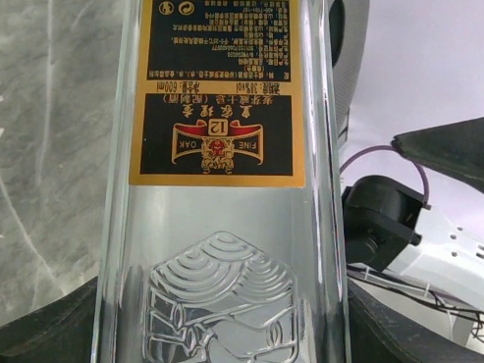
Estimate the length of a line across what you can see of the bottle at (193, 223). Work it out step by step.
Physical size ≈ 6.2 cm
Edges: (105, 223), (341, 223)
Size in pixels = 341 - 105 = 236 px
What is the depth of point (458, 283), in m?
0.40
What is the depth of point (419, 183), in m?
0.69
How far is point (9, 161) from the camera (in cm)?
19.0
